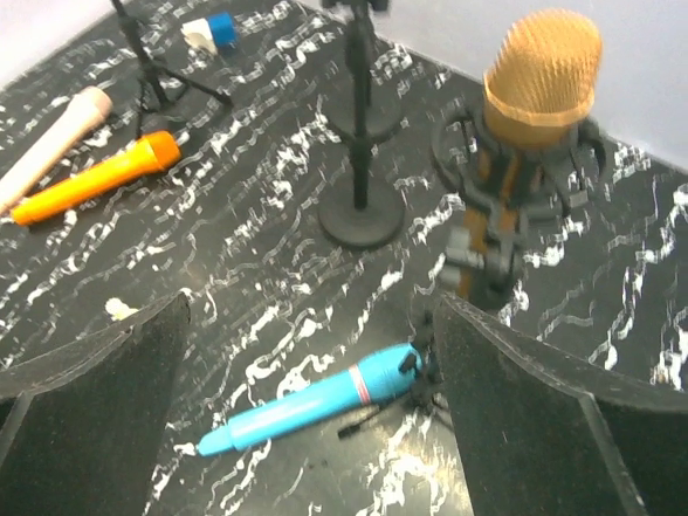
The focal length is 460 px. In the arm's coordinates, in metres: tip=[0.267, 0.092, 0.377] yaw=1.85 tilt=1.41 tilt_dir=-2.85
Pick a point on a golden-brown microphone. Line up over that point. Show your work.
Golden-brown microphone: at (538, 93)
Spot straight below the gripper: (342, 448)
Gap right in the picture ≈ 0.100 m
Gap up in the picture ≈ 0.100 m
Picture right, in the arm's axes = (cos(yaw), sin(yaw)) = (cos(1.85), sin(1.85)) = (-0.276, 0.961)
Picture up, in the arm's axes = (-sin(yaw), cos(yaw)) = (-0.961, -0.276)
Move = gap right · picture right + gap up · picture up = 0.100 · (-0.276, 0.961) + 0.100 · (-0.961, -0.276) = (-0.124, 0.069) m
Target = tip + move = (0.267, 0.092) + (-0.124, 0.069) = (0.143, 0.161) m
Length of the move = √((-0.124)² + 0.069²) = 0.142 m
Already lined up (within 0.02 m)? 0.142 ≥ 0.02, so no
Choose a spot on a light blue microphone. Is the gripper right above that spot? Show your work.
Light blue microphone: at (375, 382)
Spot straight below the gripper: (342, 448)
Gap right in the picture ≈ 0.034 m
Gap up in the picture ≈ 0.055 m
Picture right, in the arm's axes = (cos(yaw), sin(yaw)) = (cos(1.85), sin(1.85)) = (-0.276, 0.961)
Picture up, in the arm's axes = (-sin(yaw), cos(yaw)) = (-0.961, -0.276)
Move = gap right · picture right + gap up · picture up = 0.034 · (-0.276, 0.961) + 0.055 · (-0.961, -0.276) = (-0.062, 0.017) m
Target = tip + move = (0.267, 0.092) + (-0.062, 0.017) = (0.205, 0.109) m
Length of the move = √((-0.062)² + 0.017²) = 0.064 m
Lined up (within 0.02 m)? 0.064 ≥ 0.02, so no
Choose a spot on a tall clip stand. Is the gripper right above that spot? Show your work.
Tall clip stand: at (362, 212)
Spot straight below the gripper: (342, 448)
Gap right in the picture ≈ 0.032 m
Gap up in the picture ≈ 0.264 m
Picture right, in the arm's axes = (cos(yaw), sin(yaw)) = (cos(1.85), sin(1.85)) = (-0.276, 0.961)
Picture up, in the arm's axes = (-sin(yaw), cos(yaw)) = (-0.961, -0.276)
Move = gap right · picture right + gap up · picture up = 0.032 · (-0.276, 0.961) + 0.264 · (-0.961, -0.276) = (-0.263, -0.042) m
Target = tip + move = (0.267, 0.092) + (-0.263, -0.042) = (0.004, 0.050) m
Length of the move = √((-0.263)² + (-0.042)²) = 0.266 m
Lined up (within 0.02 m)? 0.266 ≥ 0.02, so no
